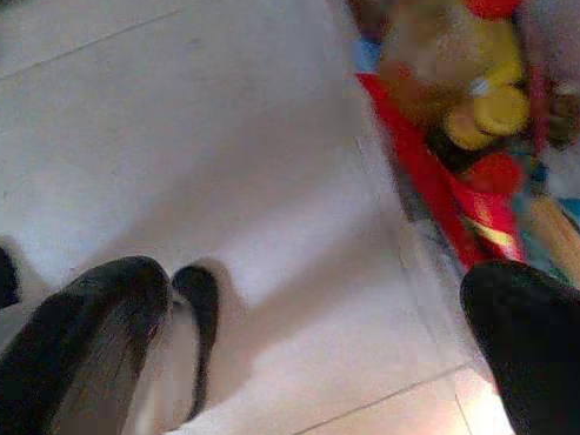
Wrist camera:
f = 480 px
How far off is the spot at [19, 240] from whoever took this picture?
649mm.
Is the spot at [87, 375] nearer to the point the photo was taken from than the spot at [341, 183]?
yes
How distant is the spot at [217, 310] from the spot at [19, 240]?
It's about 289mm.
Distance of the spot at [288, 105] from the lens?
662mm or so.
